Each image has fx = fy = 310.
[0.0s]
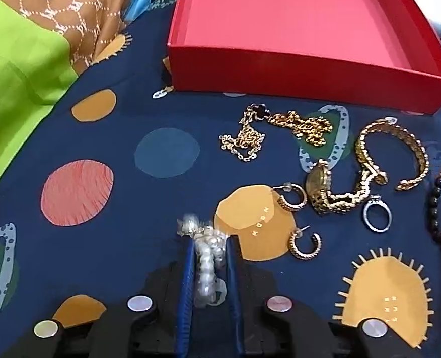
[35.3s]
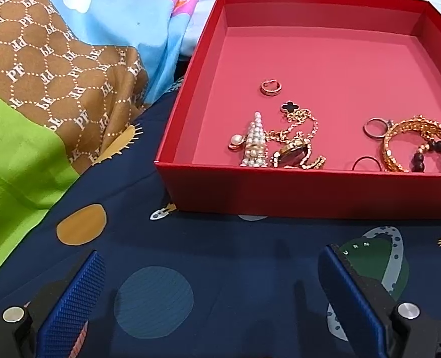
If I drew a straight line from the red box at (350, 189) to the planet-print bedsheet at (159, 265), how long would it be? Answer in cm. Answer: 10.7 cm
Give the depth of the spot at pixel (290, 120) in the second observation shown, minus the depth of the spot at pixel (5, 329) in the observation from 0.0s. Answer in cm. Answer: 10.3 cm
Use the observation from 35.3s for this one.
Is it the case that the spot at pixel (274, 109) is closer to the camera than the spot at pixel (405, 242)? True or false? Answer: false
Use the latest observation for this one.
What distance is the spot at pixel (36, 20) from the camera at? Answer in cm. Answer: 23.2 cm
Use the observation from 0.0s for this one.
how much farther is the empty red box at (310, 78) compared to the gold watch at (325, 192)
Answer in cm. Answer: 3.9 cm
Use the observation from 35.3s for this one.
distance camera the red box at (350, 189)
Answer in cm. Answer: 14.4 cm
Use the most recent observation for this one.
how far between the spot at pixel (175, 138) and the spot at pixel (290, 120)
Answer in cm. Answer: 9.3 cm
